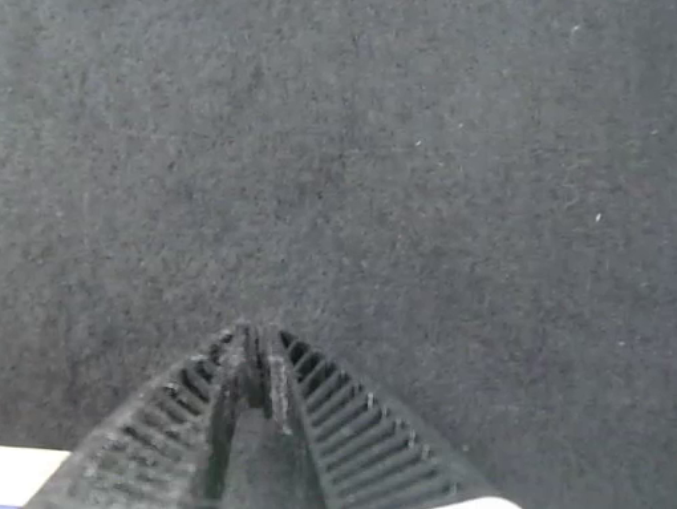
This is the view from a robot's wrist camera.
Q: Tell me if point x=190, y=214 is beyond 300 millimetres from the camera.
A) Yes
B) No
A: B
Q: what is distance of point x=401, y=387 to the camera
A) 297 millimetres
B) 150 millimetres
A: B
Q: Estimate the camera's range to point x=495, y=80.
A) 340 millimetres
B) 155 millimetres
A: B
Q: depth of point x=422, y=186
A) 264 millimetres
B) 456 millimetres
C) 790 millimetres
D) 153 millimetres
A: D
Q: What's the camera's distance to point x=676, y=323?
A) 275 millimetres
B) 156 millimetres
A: B
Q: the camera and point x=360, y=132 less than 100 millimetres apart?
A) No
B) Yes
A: A
